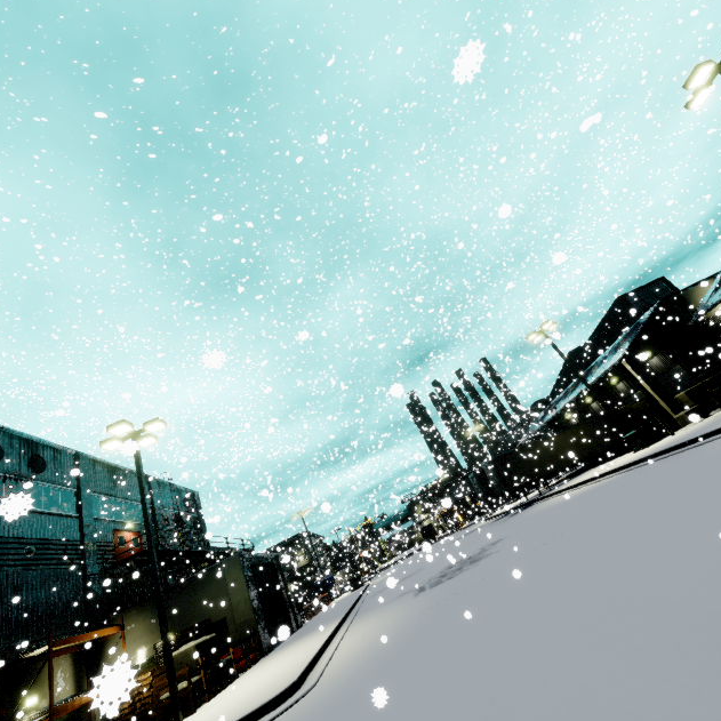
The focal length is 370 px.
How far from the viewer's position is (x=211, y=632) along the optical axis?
1824 centimetres

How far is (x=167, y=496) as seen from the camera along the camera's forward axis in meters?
32.3

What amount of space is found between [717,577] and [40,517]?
26092mm

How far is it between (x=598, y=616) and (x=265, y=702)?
7066 mm

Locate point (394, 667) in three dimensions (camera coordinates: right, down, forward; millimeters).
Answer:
(598, 5337, 6373)

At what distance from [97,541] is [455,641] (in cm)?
2460

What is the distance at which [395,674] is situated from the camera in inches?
236

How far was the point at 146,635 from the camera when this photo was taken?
18724mm

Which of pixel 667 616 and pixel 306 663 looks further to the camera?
pixel 306 663

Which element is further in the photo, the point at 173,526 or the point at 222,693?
the point at 173,526

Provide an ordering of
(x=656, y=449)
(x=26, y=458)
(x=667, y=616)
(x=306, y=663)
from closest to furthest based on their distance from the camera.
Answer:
(x=667, y=616)
(x=306, y=663)
(x=656, y=449)
(x=26, y=458)

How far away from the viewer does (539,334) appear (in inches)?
1080

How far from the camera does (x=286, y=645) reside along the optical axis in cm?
1804

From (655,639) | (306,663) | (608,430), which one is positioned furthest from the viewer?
(608,430)

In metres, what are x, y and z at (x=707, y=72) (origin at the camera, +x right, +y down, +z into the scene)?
(11.77, -9.75, 12.35)

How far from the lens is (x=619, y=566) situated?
551 centimetres

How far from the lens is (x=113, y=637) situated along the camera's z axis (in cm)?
1880

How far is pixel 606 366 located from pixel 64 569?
3714 centimetres

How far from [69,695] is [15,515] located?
22960mm

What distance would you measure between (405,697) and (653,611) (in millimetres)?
3276

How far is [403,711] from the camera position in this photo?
14.7 feet

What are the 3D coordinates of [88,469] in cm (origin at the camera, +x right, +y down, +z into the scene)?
(-1764, 705, 2375)
